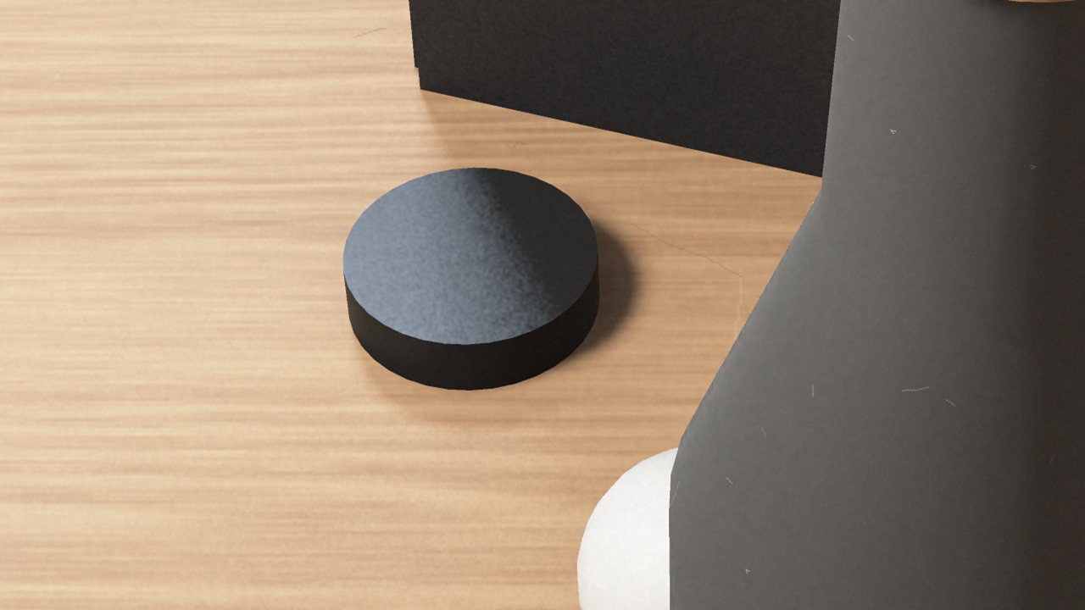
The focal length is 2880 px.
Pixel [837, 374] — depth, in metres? 0.26 meters.
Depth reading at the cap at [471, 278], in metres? 0.50 meters.
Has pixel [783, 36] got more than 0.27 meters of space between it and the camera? Yes.
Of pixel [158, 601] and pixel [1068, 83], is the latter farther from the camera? No.
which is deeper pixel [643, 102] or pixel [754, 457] Pixel [643, 102].
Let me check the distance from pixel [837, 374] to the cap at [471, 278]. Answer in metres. 0.24 meters.
